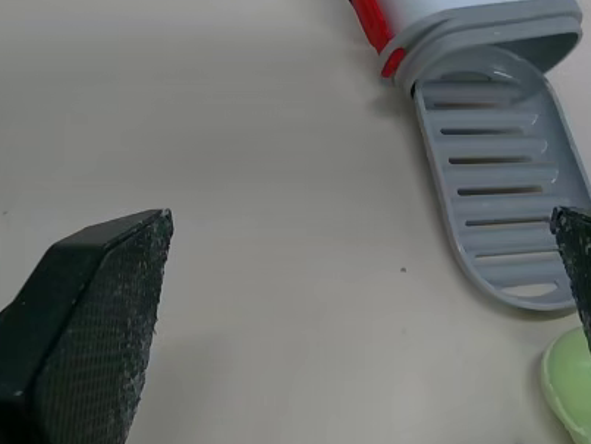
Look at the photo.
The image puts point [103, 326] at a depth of 73 millimeters.
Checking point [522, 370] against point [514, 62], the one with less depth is point [522, 370].
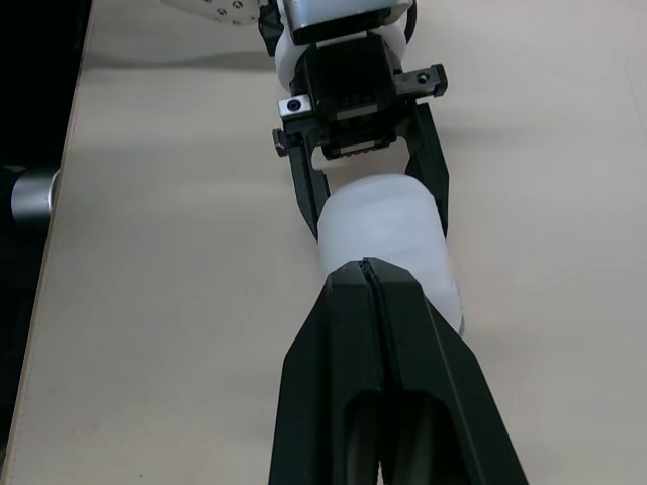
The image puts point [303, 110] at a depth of 167 millimeters.
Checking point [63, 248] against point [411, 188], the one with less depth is point [411, 188].
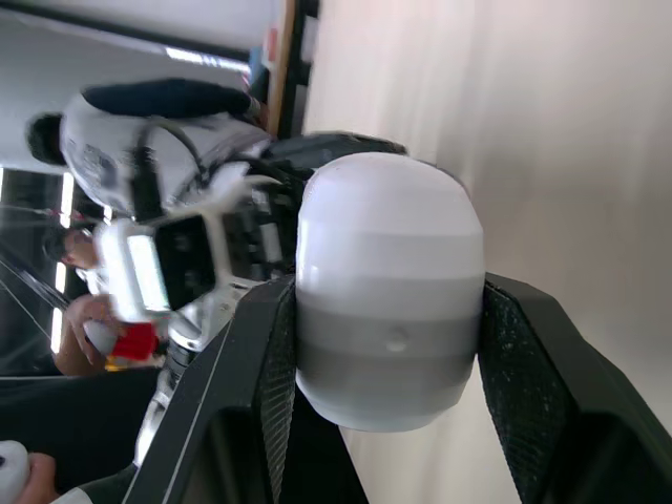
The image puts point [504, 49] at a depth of 208 millimeters.
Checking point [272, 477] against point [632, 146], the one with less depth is point [272, 477].
